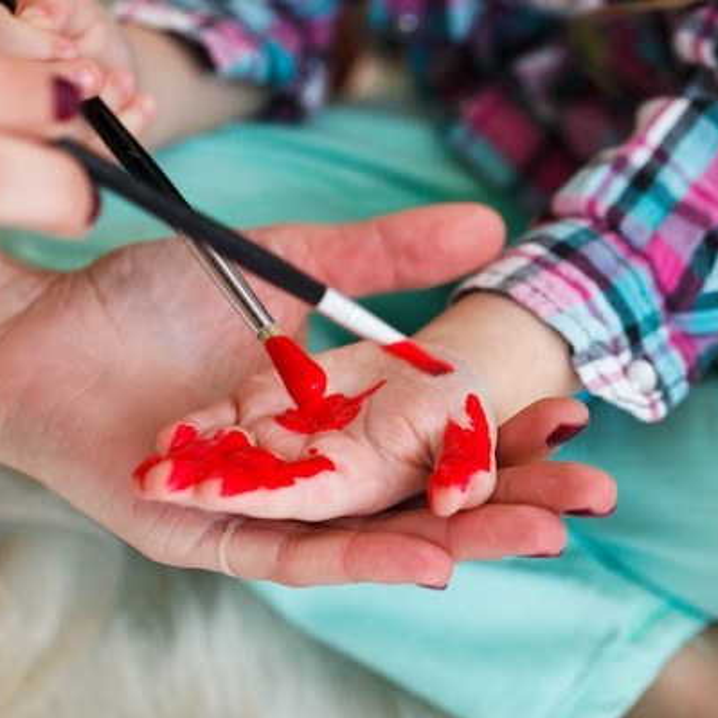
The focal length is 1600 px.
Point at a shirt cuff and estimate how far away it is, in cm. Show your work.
Location: (596, 326)
Edge pixels: (506, 252), (684, 396)
Size in the image = sqrt((684 - 506)**2 + (396 - 252)**2) = 229 px
Physical size ~ 6.8 cm
Distance = focal length * physical size / size in the image = 1600 * 6.8 / 229 = 47.5 cm
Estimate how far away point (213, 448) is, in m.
0.39
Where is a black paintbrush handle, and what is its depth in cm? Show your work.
Location: (197, 227)
Edge pixels: (60, 144), (319, 296)
Size in the image = sqrt((319 - 60)**2 + (296 - 144)**2) = 300 px
Physical size ~ 6.9 cm
Distance = focal length * physical size / size in the image = 1600 * 6.9 / 300 = 36.8 cm
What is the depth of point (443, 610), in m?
0.49
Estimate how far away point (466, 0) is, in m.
0.63
